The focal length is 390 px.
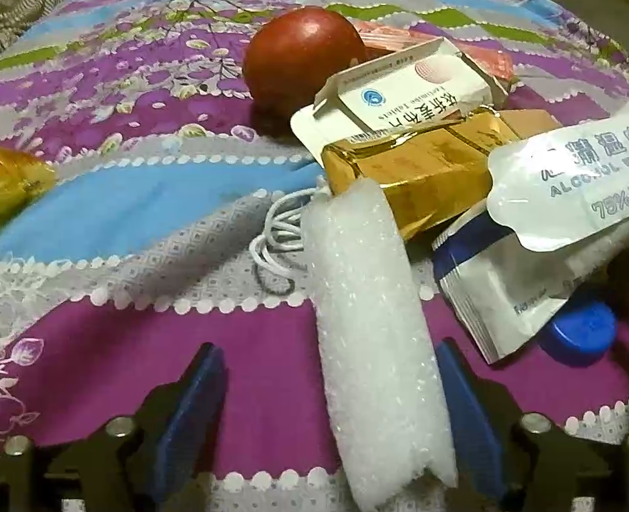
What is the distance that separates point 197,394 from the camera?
94mm

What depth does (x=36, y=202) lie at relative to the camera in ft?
0.567

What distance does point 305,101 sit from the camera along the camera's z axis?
19.5 centimetres

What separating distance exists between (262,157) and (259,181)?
0.020 m

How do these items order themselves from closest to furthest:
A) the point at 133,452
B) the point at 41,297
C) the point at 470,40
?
the point at 133,452 < the point at 41,297 < the point at 470,40

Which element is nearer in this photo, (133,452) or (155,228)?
(133,452)

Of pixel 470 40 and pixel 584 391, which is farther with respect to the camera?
pixel 470 40

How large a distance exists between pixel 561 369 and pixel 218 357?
127 millimetres

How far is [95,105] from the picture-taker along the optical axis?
0.235 m

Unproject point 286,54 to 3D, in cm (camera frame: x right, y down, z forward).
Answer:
(-1.5, -10.5, 18.1)

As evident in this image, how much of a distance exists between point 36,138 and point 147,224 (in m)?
0.149

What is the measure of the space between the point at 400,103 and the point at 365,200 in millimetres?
94

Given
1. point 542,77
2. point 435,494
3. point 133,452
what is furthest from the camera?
point 542,77

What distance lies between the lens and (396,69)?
19.3 cm

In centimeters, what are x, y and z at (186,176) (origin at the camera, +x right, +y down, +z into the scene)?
(-6.5, -4.0, 18.5)

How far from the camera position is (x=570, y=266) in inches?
4.36

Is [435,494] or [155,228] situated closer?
[435,494]

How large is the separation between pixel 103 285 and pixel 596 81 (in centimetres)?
47.6

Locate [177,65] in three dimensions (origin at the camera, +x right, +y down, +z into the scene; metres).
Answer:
(-0.109, -0.149, 0.263)

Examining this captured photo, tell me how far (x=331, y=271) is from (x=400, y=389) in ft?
0.123

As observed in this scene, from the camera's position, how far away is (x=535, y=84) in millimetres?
270

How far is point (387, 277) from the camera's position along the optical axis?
4.10 inches

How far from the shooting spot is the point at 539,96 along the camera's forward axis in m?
0.253
